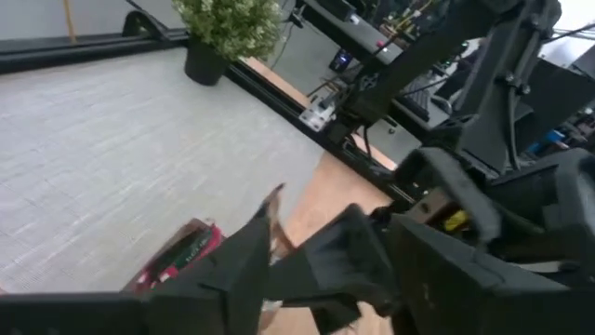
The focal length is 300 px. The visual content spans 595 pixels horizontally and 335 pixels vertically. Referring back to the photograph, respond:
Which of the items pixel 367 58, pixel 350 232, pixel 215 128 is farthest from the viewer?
pixel 367 58

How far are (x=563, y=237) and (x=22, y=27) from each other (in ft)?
7.573

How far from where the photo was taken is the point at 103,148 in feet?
1.101

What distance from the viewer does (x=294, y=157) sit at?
53.6 centimetres

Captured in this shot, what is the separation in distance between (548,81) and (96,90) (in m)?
4.801

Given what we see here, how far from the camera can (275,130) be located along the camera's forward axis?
22.30 inches

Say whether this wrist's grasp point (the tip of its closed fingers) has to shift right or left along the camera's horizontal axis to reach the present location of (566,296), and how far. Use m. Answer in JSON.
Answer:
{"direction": "right", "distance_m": 0.027}

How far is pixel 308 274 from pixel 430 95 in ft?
4.161

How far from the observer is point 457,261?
68 mm

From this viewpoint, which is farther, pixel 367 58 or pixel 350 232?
pixel 367 58

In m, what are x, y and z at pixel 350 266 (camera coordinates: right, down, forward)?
(0.030, 0.057, 0.179)

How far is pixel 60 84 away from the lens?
366 mm

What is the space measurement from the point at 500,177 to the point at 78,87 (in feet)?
1.528

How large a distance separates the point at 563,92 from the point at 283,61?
11.072ft

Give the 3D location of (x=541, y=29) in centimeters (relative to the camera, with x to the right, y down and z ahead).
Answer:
(22.9, -13.4, 28.3)

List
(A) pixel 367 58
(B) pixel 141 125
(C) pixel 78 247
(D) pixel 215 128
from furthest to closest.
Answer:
1. (A) pixel 367 58
2. (D) pixel 215 128
3. (B) pixel 141 125
4. (C) pixel 78 247

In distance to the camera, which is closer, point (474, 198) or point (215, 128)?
point (474, 198)

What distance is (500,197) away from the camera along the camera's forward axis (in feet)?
0.635

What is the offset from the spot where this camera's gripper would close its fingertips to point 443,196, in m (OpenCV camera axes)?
(0.063, -0.006, 0.043)

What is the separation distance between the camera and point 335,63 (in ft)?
11.692

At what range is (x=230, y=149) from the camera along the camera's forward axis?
1.499 ft

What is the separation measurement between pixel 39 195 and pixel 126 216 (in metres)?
0.072

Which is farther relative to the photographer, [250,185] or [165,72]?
[165,72]

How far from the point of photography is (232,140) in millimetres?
478

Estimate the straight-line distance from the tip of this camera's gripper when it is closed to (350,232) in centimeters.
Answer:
8.3

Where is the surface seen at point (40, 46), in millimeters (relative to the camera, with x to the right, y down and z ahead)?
(-319, -152, 367)

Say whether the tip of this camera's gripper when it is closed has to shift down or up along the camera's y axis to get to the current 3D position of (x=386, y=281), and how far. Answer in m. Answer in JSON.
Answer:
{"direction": "down", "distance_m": 0.043}
